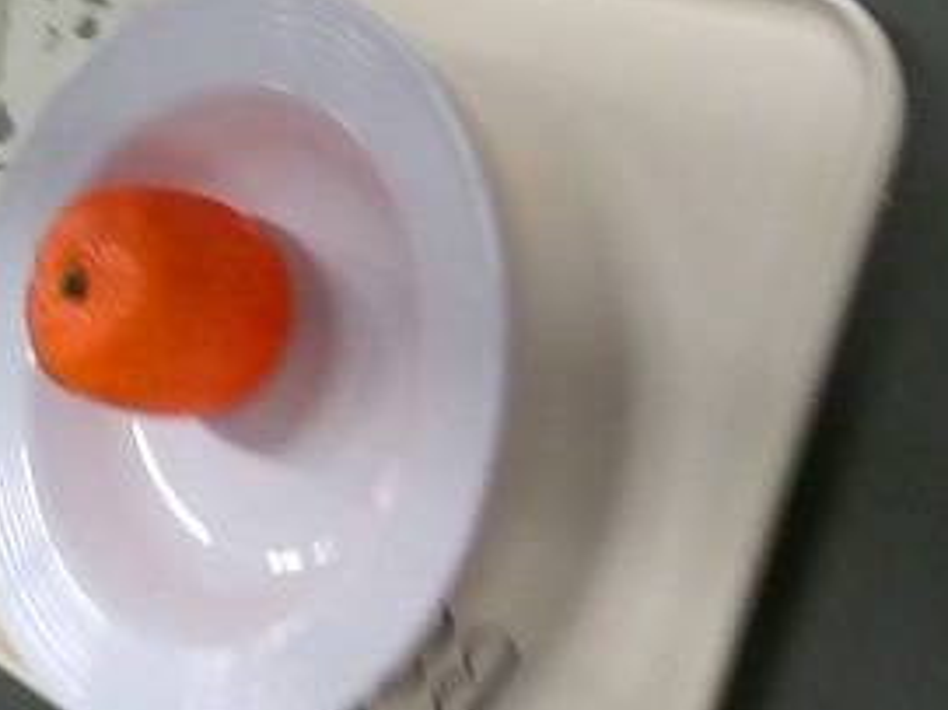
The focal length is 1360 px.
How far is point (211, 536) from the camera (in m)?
0.403
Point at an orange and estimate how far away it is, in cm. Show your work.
Position in the image: (155, 285)
Edge pixels: (26, 299), (288, 299)
Size in the image = 288 - 26 = 262 px
Physical size ~ 7.0 cm
Distance from the camera = focal length * physical size / size in the image = 1360 * 7.0 / 262 = 36.3 cm
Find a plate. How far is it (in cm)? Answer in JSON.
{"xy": [211, 582], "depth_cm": 39.3}
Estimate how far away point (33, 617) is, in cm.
41.1
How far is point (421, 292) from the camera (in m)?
0.352
